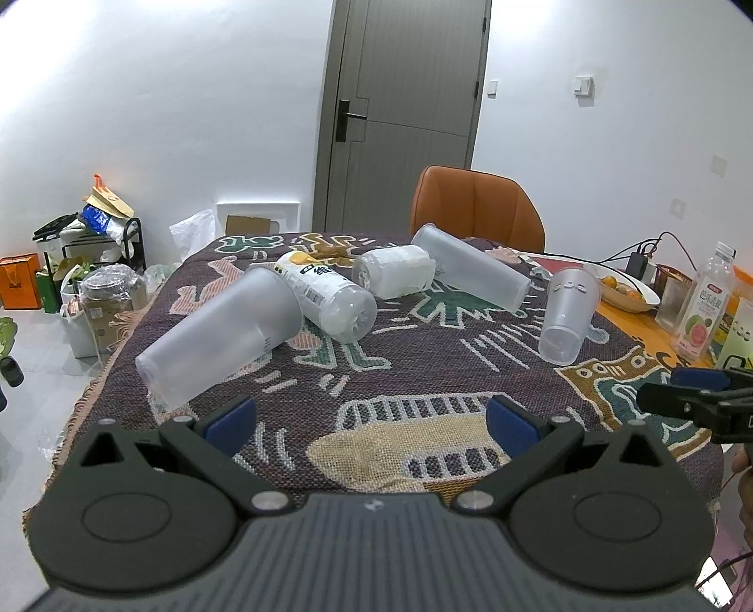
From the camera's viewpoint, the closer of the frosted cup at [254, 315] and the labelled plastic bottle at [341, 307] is the frosted cup.
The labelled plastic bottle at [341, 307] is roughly 2.2 inches across.
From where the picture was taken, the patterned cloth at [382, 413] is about 11.3 inches away.
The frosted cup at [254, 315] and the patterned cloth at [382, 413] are 5.4 inches apart.
